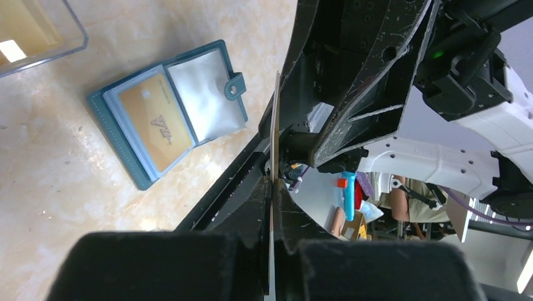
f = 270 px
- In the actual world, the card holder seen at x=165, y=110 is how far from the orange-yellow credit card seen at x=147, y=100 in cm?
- 2.2 cm.
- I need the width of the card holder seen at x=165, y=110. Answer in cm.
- 10.0 cm.
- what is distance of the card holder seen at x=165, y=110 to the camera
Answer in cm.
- 27.3 cm.
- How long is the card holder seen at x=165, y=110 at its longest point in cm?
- 15.7 cm.
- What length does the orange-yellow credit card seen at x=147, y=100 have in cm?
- 8.5 cm.
